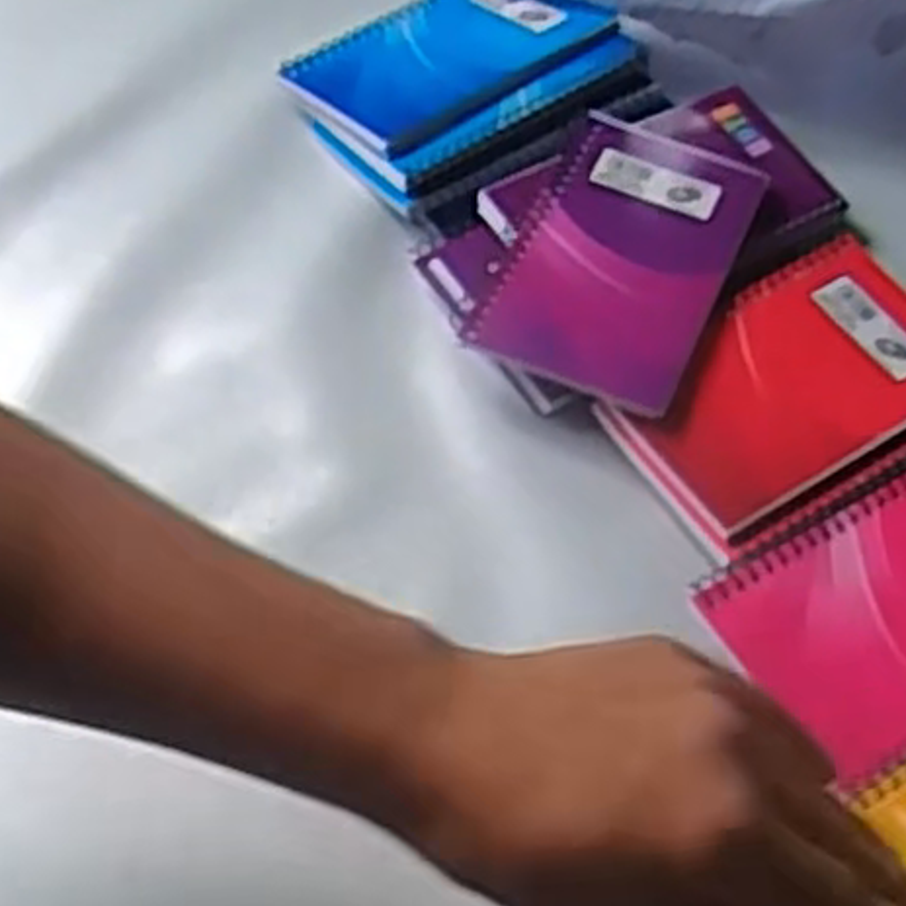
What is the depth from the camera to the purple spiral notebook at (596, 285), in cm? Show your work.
Edges: (671, 137), (559, 384)
Real size parallel to the image plane ≈ 10.6 cm
Apparent size = √((671 - 559)² + (384 - 137)²) = 271 px
Focal length ≈ 1410 px
Distance from the camera = focal length · real size / apparent size = 1410 · 10.6 / 271 = 55.2 cm
